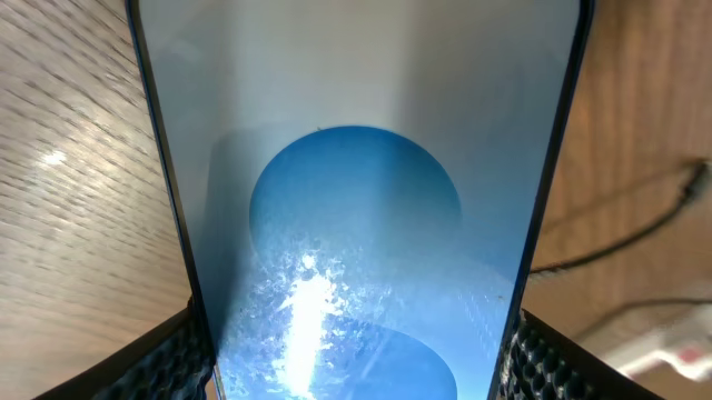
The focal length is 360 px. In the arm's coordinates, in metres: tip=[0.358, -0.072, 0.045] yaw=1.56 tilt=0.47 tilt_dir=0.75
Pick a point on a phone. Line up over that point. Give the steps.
Phone: pixel (359, 117)
Where the gripper would land: (355, 328)
Error right in the picture ≈ 0.005 m
Error up in the picture ≈ 0.056 m
Picture right, in the arm's axes = (cos(yaw), sin(yaw)) = (cos(1.56), sin(1.56)) = (0.011, 1.000)
Picture up, in the arm's axes = (-sin(yaw), cos(yaw)) = (-1.000, 0.011)
Move = error right · picture right + error up · picture up = 0.005 · (0.011, 1.000) + 0.056 · (-1.000, 0.011) = (-0.056, 0.006) m
Target = tip + move = (0.358, -0.072) + (-0.056, 0.006) = (0.302, -0.066) m
Length of the move = √((-0.056)² + 0.006²) = 0.056 m
Lined up already (within 0.02 m)? 0.056 ≥ 0.02, so no
